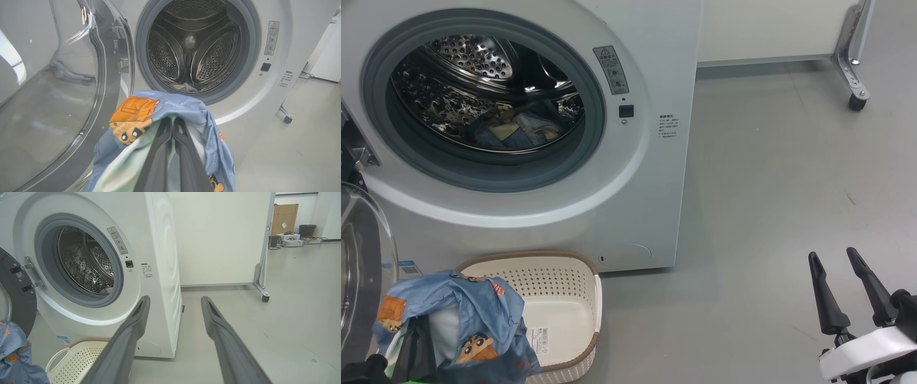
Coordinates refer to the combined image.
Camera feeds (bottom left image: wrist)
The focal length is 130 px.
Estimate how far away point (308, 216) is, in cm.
211.1
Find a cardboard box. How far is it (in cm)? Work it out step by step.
Location: (283, 218)
Edges: (282, 233), (286, 204)
Apparent size = √((286 - 282)² + (233 - 204)²) = 29 px
Actual size ≈ 47.4 cm
Distance from the camera = focal length × actual size / apparent size = 130 × 47.4 / 29 = 212.5 cm
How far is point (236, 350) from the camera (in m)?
0.062
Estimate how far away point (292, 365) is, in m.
0.505
